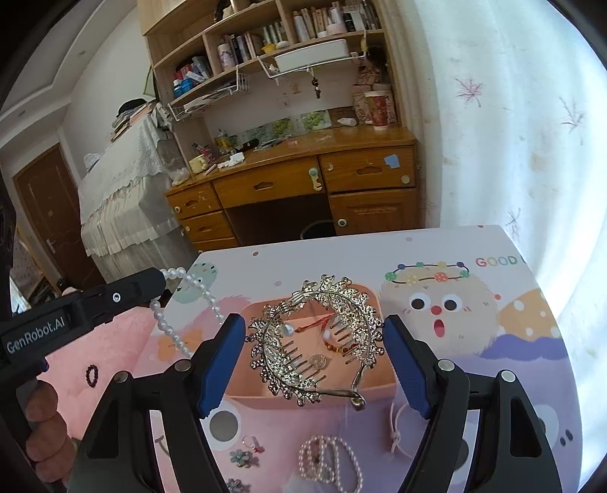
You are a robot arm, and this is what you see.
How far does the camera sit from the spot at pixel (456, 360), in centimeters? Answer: In camera coordinates, the spot at pixel (456, 360) has a depth of 20.7 centimetres.
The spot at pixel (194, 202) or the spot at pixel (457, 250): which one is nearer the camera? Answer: Between the spot at pixel (194, 202) and the spot at pixel (457, 250), the one closer to the camera is the spot at pixel (457, 250).
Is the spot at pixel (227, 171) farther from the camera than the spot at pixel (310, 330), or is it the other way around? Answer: Of the spot at pixel (227, 171) and the spot at pixel (310, 330), the more remote from the camera is the spot at pixel (227, 171).
